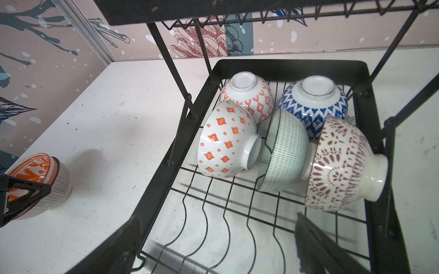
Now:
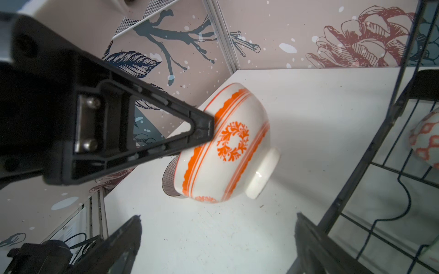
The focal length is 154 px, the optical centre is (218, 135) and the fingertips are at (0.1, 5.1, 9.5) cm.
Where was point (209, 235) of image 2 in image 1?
[84, 236]
